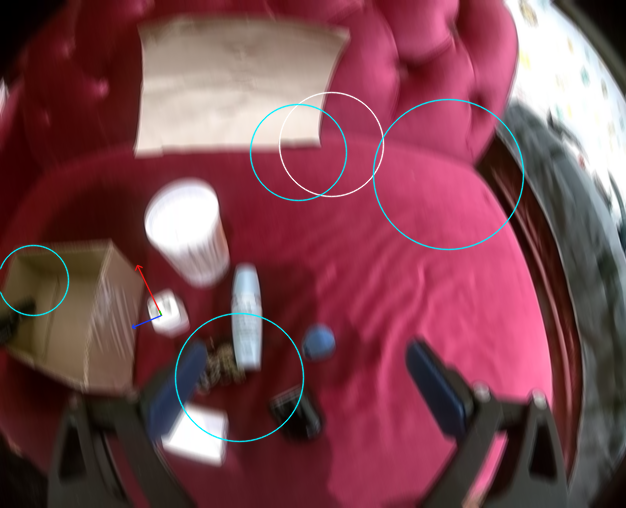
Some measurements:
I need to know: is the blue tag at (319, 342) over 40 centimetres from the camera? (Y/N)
N
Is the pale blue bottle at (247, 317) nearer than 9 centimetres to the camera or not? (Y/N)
N
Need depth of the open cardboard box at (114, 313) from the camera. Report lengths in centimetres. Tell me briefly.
Approximately 14.4 centimetres.
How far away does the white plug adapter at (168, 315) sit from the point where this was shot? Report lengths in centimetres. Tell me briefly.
Looks like 17.3 centimetres.
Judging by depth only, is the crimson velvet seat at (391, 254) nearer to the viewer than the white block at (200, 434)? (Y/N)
N
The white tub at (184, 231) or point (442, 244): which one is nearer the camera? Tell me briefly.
The white tub at (184, 231) sits closer.
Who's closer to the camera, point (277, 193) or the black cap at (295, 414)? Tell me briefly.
The black cap at (295, 414) is closest.
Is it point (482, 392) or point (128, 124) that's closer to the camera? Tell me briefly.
It's point (482, 392).
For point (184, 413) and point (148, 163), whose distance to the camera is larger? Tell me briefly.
Point (148, 163) is deeper.
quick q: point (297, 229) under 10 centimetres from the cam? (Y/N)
N
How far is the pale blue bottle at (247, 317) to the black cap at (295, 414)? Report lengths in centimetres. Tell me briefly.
Straight line: 8.7 centimetres.
